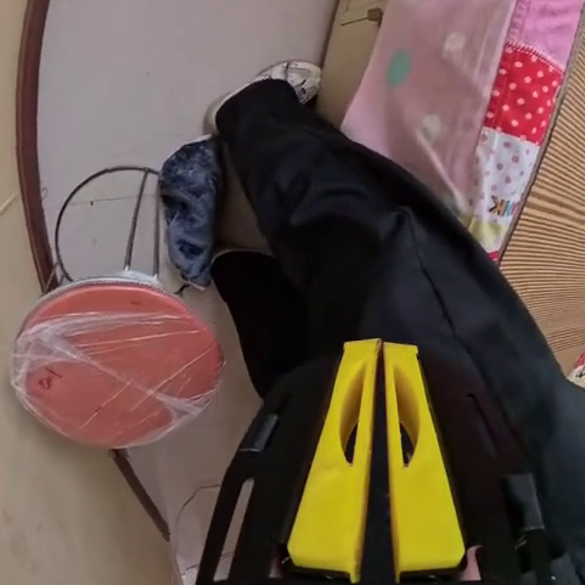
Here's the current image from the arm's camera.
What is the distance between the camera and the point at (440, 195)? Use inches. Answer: 15.5 inches from the camera.
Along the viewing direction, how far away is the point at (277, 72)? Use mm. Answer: 681 millimetres from the camera.
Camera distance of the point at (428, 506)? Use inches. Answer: Roughly 2.3 inches.
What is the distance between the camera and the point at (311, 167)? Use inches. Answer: The camera is 18.5 inches from the point at (311, 167).
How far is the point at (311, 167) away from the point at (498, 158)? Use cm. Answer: Straight line: 24.2 centimetres.
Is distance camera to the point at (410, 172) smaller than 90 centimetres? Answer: yes
